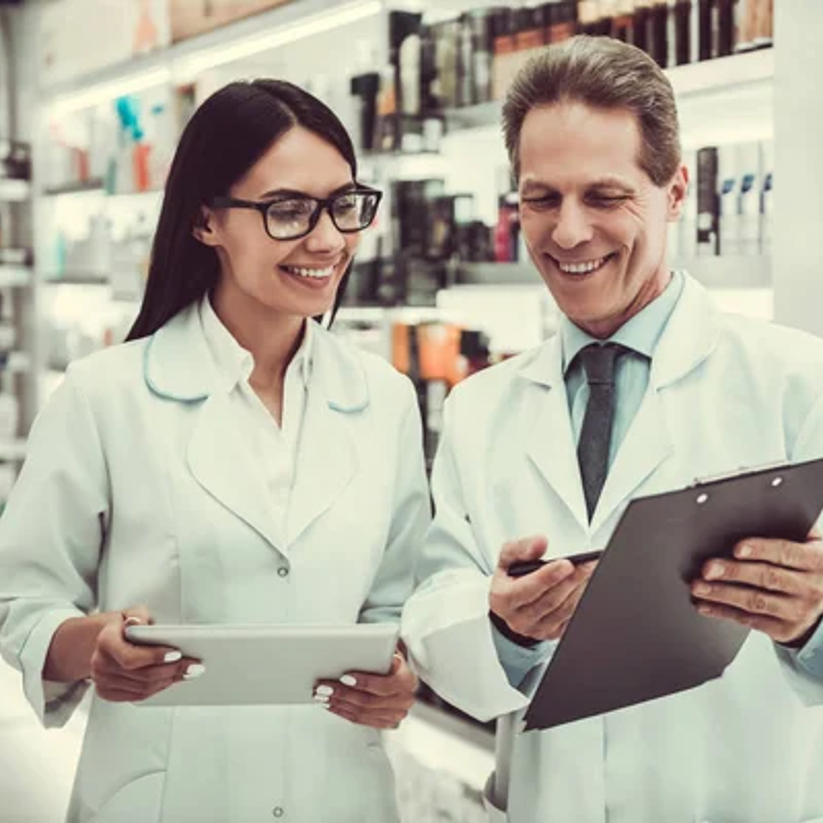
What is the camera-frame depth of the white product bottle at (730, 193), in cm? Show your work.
Edges: (730, 145), (727, 254)
Physical span across the line of sight ≈ 25.6 cm
Span in the image = √((730 − 727)² + (254 − 145)²) = 109 px
Focal length ≈ 1420 px
Depth = focal length × physical span / span in the image = 1420 × 25.6 / 109 = 333.5 cm
